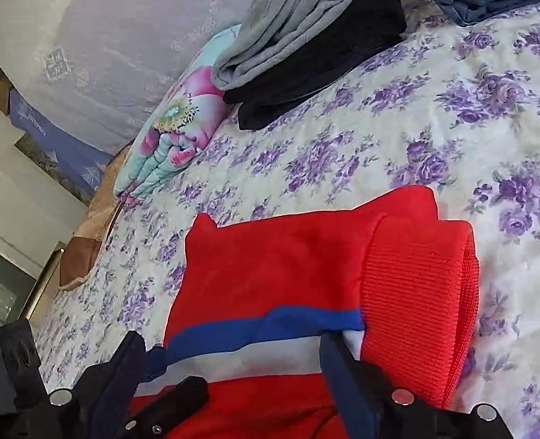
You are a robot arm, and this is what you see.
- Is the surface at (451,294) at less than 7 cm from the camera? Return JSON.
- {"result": false}
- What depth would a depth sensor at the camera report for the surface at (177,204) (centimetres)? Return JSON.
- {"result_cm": 45.6}
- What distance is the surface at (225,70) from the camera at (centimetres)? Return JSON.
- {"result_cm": 40.6}
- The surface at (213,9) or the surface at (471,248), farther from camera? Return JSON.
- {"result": "surface at (213,9)"}
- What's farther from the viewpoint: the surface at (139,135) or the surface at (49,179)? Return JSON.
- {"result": "surface at (49,179)"}
